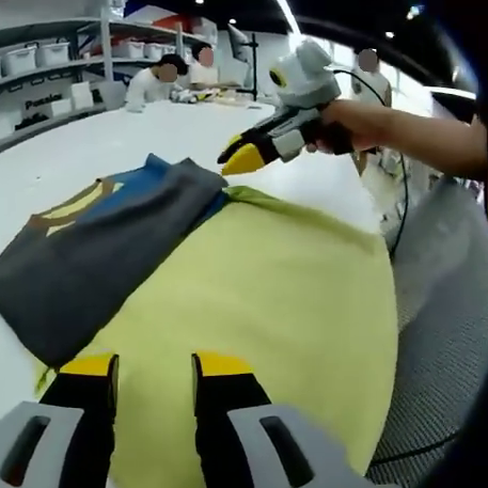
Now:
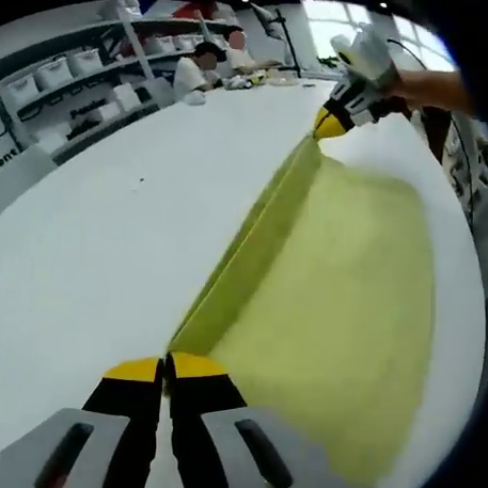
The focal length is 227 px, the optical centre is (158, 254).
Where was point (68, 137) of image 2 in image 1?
[17, 127]
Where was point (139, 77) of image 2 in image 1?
[100, 77]
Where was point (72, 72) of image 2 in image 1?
[36, 62]
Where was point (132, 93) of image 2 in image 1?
[88, 93]
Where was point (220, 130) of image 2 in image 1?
[131, 138]
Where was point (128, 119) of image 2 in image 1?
[79, 117]
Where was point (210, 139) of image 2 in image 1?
[117, 145]
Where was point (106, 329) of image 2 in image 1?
out of view
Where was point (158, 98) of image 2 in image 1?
[107, 102]
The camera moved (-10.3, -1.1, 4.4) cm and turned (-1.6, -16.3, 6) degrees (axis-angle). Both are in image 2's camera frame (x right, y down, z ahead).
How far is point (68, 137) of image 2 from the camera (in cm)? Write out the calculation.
Match in image 1: (17, 127)
Lens distortion: too large to triangulate
Depth: about 181.6 cm
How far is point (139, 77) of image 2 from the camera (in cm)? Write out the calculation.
Match in image 1: (100, 77)
Lens distortion: too large to triangulate
Depth: about 242.3 cm
